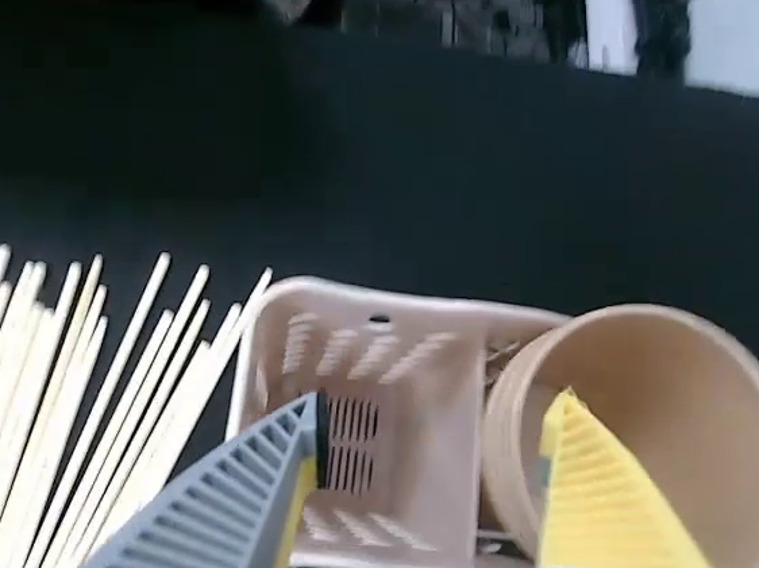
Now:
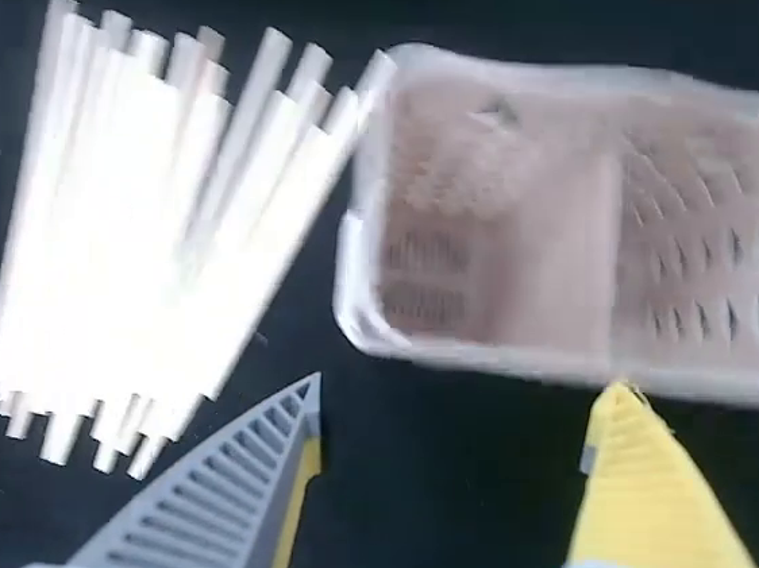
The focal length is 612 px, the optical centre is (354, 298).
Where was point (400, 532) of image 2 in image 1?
out of view
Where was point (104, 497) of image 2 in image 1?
out of view
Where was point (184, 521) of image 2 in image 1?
on the gripper
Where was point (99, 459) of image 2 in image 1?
out of view
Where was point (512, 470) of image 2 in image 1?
out of view
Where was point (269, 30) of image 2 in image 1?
[154, 251]
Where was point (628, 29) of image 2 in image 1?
[486, 227]
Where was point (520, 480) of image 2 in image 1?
out of view
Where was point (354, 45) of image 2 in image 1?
[236, 259]
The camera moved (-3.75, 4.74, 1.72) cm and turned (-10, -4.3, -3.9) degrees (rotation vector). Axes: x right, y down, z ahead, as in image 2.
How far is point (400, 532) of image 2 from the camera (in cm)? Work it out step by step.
Same point in image 1: out of view, so can't triangulate
Depth ≈ 31.1 cm
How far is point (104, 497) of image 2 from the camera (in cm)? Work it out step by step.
Same point in image 1: out of view, so can't triangulate
Depth ≈ 29.9 cm
